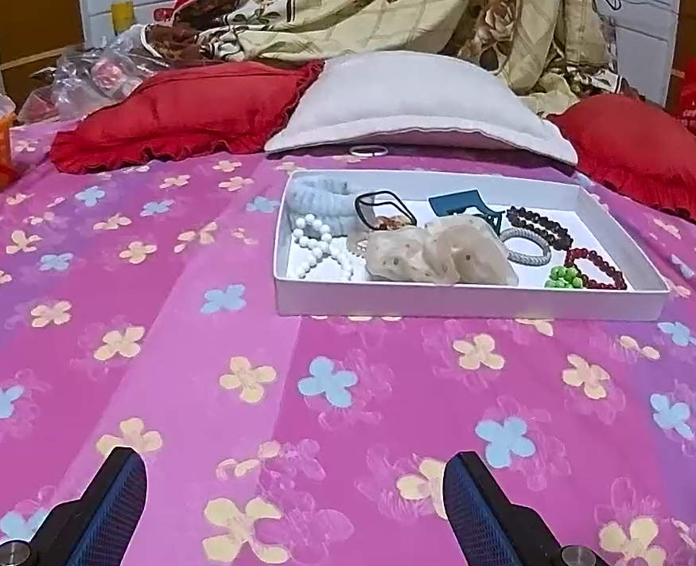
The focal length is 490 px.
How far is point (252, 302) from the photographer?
0.38m

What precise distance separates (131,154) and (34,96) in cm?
59.7

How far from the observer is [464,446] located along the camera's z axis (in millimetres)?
272

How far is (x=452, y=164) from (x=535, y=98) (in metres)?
0.67

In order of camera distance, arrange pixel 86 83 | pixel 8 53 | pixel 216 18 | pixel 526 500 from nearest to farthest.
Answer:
pixel 526 500
pixel 86 83
pixel 216 18
pixel 8 53

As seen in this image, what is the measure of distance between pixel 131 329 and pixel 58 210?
0.915 feet

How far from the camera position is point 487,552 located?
83 mm

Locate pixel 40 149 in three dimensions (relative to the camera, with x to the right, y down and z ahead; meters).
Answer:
(-0.510, -0.244, 0.695)

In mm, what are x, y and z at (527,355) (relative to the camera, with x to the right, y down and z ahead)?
(132, 50, 339)

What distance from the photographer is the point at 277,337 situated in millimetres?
346

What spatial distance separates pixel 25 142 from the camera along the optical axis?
722mm

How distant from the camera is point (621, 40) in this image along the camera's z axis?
117.5 centimetres

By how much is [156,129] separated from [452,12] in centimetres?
71.2

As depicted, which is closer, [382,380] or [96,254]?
[382,380]

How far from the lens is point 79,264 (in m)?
0.43

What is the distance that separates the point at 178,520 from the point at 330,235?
0.28 m

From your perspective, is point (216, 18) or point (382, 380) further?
point (216, 18)

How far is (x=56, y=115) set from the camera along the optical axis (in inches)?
34.81

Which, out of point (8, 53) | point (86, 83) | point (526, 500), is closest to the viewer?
point (526, 500)

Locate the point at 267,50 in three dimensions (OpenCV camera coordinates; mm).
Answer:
(-159, -506, 968)

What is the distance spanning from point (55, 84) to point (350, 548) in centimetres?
103.3

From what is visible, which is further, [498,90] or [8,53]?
[8,53]

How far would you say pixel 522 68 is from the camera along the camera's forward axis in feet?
3.62
